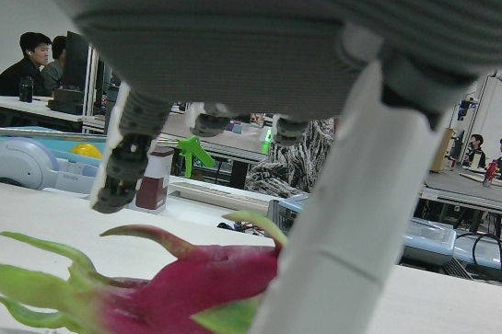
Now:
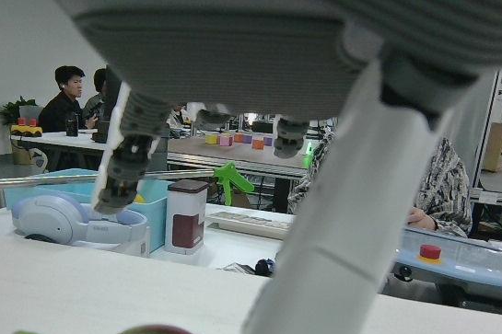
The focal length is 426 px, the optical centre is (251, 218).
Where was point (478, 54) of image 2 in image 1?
on the gripper
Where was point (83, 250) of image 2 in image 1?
[53, 195]
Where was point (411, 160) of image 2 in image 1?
on the gripper
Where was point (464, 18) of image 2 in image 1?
on the gripper
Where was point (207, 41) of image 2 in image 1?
on the gripper
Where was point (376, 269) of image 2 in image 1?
on the gripper
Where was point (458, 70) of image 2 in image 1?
on the gripper
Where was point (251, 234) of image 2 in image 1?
[211, 203]
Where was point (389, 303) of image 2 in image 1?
hidden
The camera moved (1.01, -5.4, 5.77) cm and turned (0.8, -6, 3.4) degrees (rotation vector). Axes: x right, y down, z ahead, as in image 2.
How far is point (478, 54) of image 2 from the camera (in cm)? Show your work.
Match in image 1: it moves with the camera, so can't triangulate
Depth by eye ≈ 6.2 cm
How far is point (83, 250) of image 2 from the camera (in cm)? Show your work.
Match in image 1: (53, 195)
Lens distortion: small
With the camera's turn undone = (53, 195) rotated by (-0.8, 6, -3.4) degrees = (104, 212)
Disparity in y = 212 − 250 = -38 px
Pixels from centre = 212 − 218 = -6 px
Depth = (focal length × move down − pixels from centre × move ahead) ÷ disparity = (426 × (-5.4) − (-6) × 5.77) ÷ (-38) = (-2300.4 − (-34.62)) ÷ (-38) = -2265.78 ÷ (-38) = 59.6 cm
